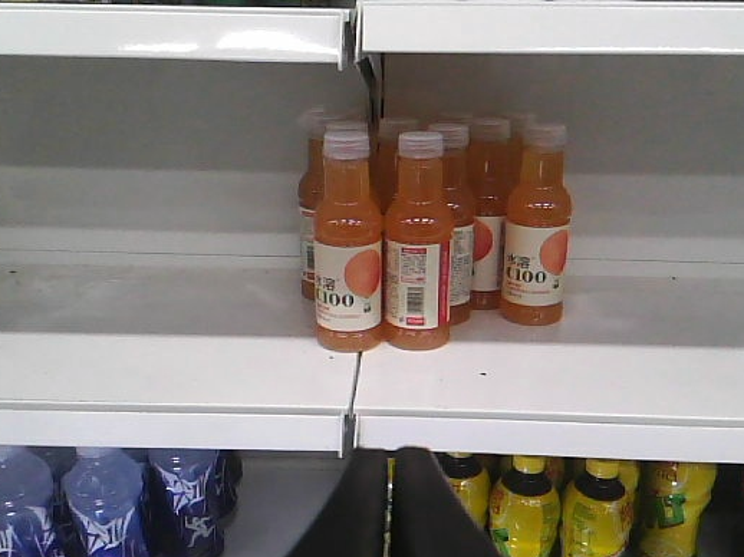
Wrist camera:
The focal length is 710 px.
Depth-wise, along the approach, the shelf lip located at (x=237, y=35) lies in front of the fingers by 38 cm.
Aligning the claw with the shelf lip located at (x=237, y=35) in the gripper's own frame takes 9 cm left and 8 cm up.
